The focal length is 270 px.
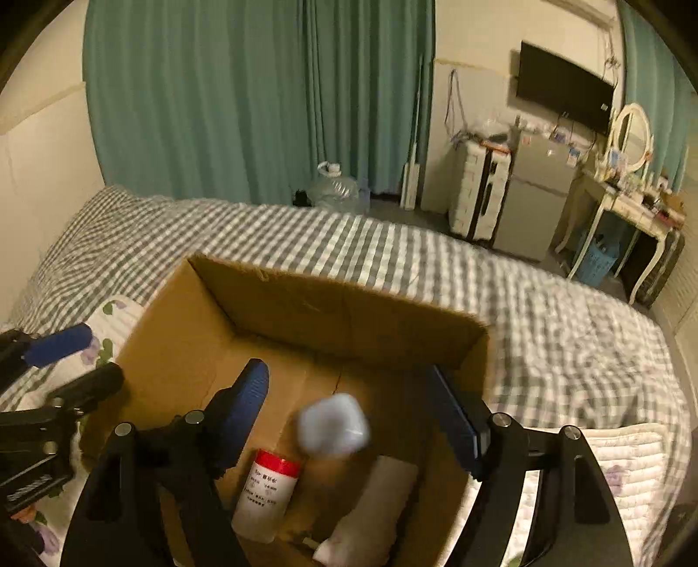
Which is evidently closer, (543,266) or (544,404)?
(544,404)

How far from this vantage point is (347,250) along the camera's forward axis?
1.103 ft

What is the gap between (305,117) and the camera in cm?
175.4

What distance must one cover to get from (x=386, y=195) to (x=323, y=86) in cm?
102.8

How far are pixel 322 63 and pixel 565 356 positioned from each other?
2.20m

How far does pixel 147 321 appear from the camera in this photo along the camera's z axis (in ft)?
0.50

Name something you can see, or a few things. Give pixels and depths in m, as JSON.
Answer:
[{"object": "beige roll", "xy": [374, 510], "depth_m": 0.139}, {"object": "red cap", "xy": [278, 463], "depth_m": 0.160}, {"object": "small pale blue-white case", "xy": [334, 423], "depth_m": 0.185}, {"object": "open cardboard box", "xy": [183, 332], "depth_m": 0.189}]

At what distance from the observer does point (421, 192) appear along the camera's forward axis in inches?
75.32

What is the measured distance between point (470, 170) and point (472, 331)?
4.763 feet

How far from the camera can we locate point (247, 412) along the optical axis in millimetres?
85

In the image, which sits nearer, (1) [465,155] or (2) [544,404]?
(2) [544,404]

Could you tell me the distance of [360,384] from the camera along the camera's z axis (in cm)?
22.3

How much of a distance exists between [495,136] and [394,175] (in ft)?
3.03

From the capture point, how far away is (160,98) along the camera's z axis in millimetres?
678

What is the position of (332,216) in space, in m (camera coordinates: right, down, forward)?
(-0.025, -0.115, 0.395)

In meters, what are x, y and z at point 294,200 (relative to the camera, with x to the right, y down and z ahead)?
(-0.406, -0.685, 1.896)

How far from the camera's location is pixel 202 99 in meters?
0.87

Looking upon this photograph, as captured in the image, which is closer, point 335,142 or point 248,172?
point 248,172
